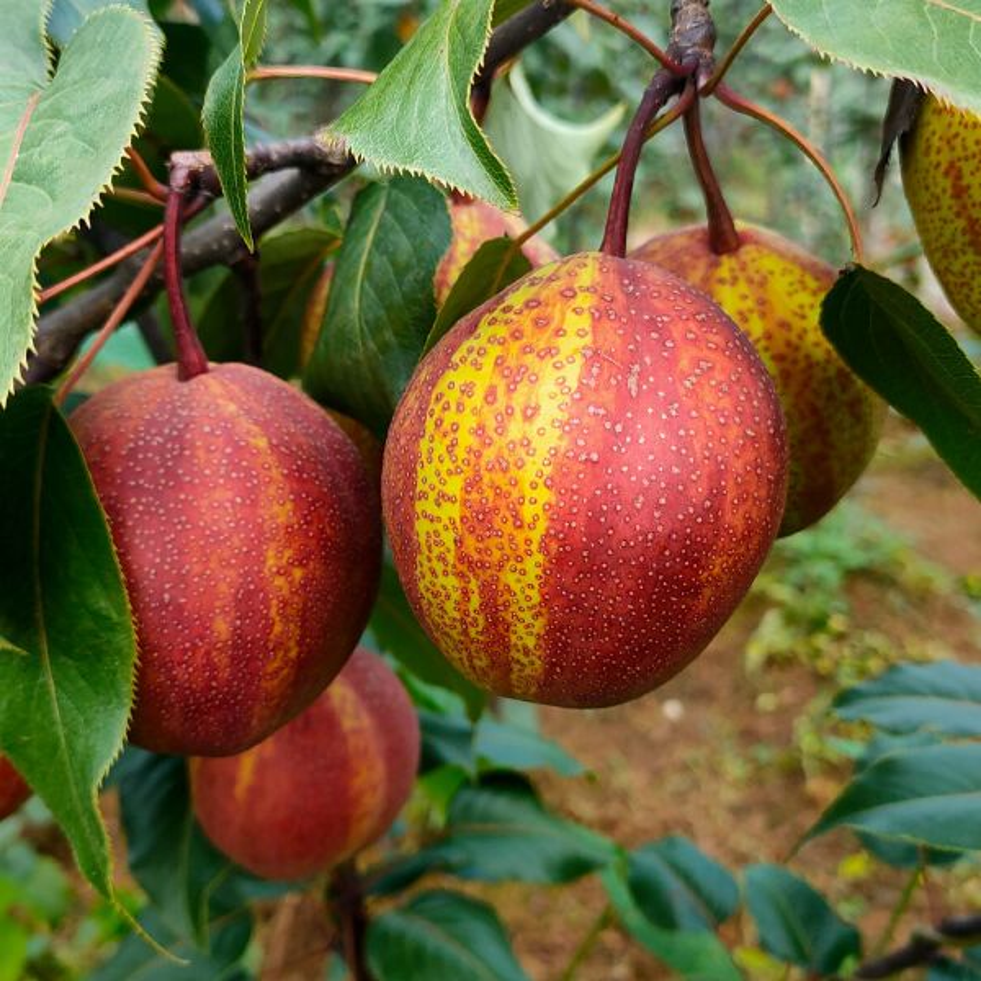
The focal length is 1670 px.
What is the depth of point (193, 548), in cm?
30.8
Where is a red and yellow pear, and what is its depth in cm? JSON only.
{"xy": [582, 483], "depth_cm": 27.4}
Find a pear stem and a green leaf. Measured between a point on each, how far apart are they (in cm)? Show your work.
Pear stem: at (175, 282), depth ≈ 33.5 cm
Green leaf: at (381, 301), depth ≈ 36.5 cm
Offset in the image plane ≈ 3.9 cm
Depth offset = 36.5 - 33.5 = 3.0 cm
Total distance = √(offset in the image plane² + depth offset²) = √(3.9² + 3.0²) = 4.9 cm
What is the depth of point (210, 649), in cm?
31.2
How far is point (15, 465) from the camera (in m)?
0.327
